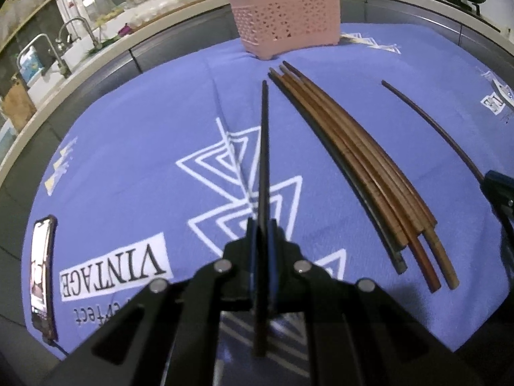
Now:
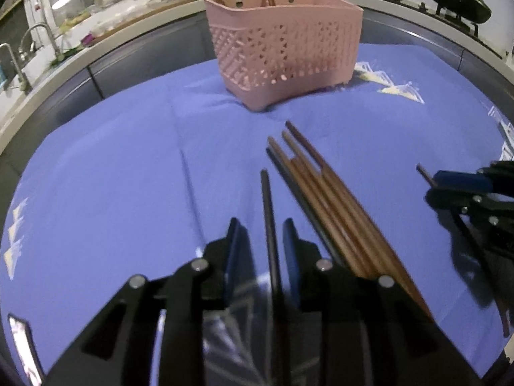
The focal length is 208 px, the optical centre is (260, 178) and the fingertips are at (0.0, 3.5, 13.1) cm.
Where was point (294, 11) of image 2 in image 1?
out of view
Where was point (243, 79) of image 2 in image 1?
[254, 38]
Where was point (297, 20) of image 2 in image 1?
out of view
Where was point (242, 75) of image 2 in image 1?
[253, 35]
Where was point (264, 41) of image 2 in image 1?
[265, 13]
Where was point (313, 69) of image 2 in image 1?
[305, 31]
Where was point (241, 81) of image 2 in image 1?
[253, 39]
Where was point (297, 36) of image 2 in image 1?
[292, 9]
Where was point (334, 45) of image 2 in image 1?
[320, 15]
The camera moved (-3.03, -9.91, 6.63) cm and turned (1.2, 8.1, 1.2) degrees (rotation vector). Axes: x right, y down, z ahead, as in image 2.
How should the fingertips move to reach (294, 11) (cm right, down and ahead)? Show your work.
Match in image 1: out of view, so can't triangulate
Depth ~ 13.4 cm
Right of the camera ~ 3.0 cm
Down from the camera ~ -14.3 cm
Offset = (right, down, depth) - fingertips = (3.0, -14.3, 13.4) - (0.0, 3.5, 13.1) = (3.0, -17.8, 0.3) cm
Between the fingers? no
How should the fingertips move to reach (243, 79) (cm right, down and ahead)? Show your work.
Match in image 1: (254, 38)
Lens distortion: too large to triangulate
Depth ~ 17.9 cm
Right of the camera ~ -1.6 cm
Down from the camera ~ -9.2 cm
Offset = (right, down, depth) - fingertips = (-1.6, -9.2, 17.9) - (0.0, 3.5, 13.1) = (-1.6, -12.7, 4.8) cm
Between the fingers? no
